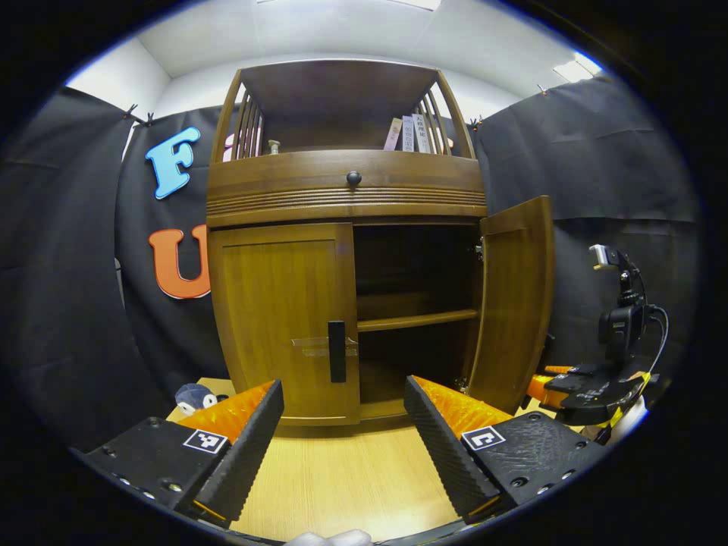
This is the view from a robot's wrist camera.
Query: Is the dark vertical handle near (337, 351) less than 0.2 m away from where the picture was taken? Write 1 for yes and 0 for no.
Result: 0
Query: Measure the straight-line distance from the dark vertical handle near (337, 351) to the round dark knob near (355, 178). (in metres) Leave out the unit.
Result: 0.338
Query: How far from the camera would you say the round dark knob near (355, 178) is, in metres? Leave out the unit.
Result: 0.375
